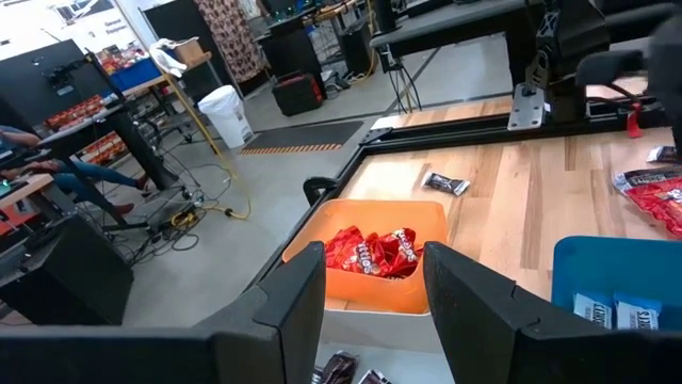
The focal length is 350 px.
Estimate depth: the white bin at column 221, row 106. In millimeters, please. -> 3826mm
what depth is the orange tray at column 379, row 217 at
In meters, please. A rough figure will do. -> 0.48m
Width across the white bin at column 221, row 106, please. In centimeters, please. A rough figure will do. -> 38cm
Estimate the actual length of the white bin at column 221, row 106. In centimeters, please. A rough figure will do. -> 60cm
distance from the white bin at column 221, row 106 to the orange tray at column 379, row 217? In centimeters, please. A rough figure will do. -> 378cm
